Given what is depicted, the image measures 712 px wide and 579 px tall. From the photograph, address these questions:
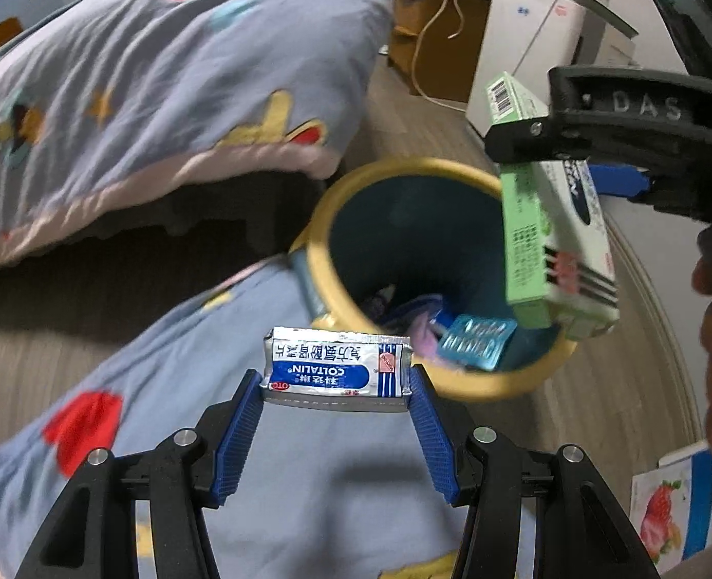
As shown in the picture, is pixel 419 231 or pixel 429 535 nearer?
pixel 429 535

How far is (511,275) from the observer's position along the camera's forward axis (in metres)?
0.111

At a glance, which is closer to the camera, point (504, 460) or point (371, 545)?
point (504, 460)

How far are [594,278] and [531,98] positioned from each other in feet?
0.338

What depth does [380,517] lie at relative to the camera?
162 millimetres

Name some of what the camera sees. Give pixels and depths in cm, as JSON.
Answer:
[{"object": "box", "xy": [558, 244], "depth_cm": 10.6}, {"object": "silver-and-blue Coltalin foil sachet", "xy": [336, 368], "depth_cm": 11.4}, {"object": "round trash bin", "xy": [438, 173], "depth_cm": 33.1}, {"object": "light blue blister pack", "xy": [474, 340], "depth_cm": 35.6}, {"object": "light blue cartoon-print quilt", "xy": [212, 368], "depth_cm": 20.6}]

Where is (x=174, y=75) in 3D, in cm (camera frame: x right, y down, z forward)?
(-15.4, -18.9, 19.5)

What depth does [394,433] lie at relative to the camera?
0.194 meters

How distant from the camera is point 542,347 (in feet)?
0.805

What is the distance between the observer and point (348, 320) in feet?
0.676

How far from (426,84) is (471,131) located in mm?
348

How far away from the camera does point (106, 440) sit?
0.530 feet

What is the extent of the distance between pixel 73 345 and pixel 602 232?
73.9 cm

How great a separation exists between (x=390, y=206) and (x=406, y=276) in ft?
0.426

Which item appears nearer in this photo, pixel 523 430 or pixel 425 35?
pixel 523 430

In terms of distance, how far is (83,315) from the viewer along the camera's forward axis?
1.489 ft

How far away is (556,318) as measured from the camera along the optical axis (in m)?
0.107

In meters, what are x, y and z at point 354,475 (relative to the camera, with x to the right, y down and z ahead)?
(0.001, 0.119, 0.177)
